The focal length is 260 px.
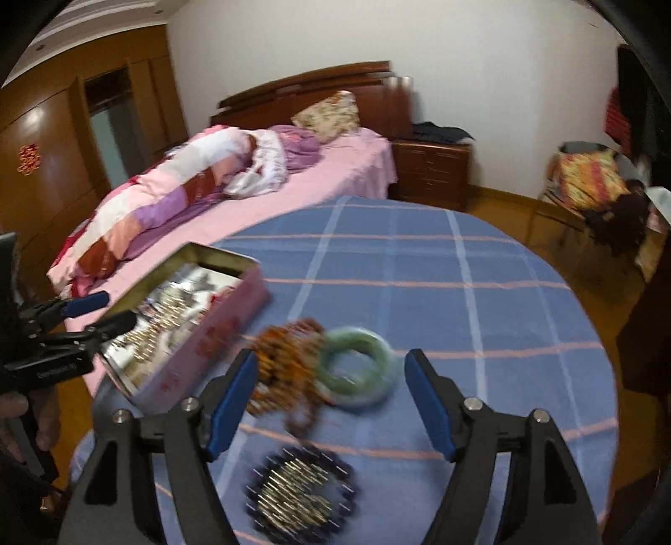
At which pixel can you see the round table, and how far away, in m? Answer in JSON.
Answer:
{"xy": [461, 294], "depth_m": 0.247}

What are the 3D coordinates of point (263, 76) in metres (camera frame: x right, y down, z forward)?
(-0.591, -1.968, 1.751)

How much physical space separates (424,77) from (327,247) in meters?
1.904

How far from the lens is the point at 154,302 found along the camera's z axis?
29.2 centimetres

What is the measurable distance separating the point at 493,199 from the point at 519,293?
1.950 meters

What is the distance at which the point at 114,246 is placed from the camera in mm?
713

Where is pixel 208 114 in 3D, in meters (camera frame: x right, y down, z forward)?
(-1.386, -2.001, 2.264)

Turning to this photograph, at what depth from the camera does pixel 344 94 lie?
4.706ft

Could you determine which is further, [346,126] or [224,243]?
[346,126]

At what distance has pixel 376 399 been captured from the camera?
0.184 metres

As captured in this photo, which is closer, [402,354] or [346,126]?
[402,354]

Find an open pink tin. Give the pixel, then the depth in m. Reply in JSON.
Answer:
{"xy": [218, 331], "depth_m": 0.232}

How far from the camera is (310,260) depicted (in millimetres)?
332

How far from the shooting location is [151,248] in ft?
2.684

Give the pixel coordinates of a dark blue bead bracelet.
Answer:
(302, 491)

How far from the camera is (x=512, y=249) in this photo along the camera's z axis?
0.277 m

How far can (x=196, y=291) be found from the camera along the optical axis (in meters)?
0.308

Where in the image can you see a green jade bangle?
[357,365]

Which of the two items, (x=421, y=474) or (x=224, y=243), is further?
(x=224, y=243)

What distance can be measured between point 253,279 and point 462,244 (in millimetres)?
265

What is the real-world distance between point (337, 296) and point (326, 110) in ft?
5.666
